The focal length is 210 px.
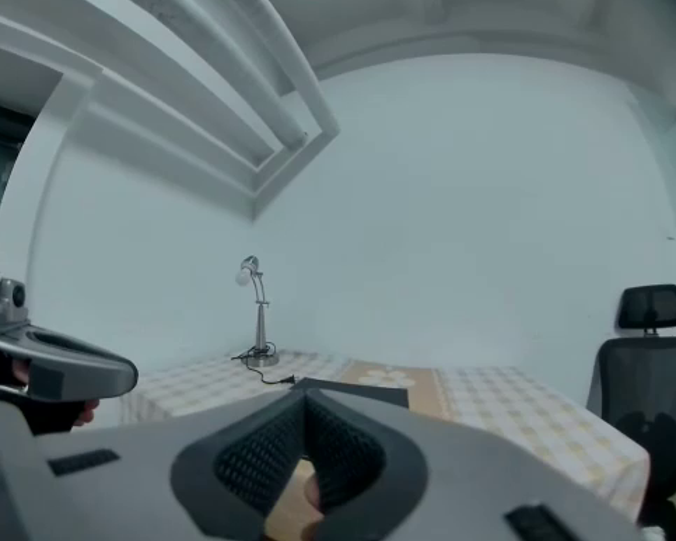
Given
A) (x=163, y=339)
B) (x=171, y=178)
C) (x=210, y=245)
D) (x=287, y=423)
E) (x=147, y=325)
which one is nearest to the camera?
(x=287, y=423)

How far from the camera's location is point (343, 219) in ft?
3.134

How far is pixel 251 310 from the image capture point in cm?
105.3

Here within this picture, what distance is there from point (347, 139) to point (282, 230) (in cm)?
58.8

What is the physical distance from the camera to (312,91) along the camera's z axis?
77.8cm

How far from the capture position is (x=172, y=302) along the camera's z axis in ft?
2.123

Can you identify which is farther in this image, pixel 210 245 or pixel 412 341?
pixel 210 245

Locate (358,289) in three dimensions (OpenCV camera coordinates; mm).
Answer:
(89, 79, 885)

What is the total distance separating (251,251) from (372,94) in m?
1.123

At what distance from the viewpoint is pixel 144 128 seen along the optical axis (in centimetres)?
54.2

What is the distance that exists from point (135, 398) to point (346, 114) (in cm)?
151.7

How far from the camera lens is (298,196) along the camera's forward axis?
3.453ft

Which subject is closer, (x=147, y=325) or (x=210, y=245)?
(x=147, y=325)

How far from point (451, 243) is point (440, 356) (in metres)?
0.435

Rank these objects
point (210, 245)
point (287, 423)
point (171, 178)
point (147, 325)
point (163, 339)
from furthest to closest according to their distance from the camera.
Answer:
1. point (210, 245)
2. point (171, 178)
3. point (163, 339)
4. point (147, 325)
5. point (287, 423)

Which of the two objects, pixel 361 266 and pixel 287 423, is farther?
pixel 361 266

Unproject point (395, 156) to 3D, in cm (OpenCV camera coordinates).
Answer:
(27.5, -52.6, 92.2)

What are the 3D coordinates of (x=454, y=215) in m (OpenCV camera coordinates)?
(0.471, -0.224, 0.811)

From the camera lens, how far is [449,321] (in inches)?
29.83

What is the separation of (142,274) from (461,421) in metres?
1.013

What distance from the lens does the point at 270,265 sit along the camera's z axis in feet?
3.416

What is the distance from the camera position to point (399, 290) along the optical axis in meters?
0.834

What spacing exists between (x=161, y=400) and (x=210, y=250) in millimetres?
673
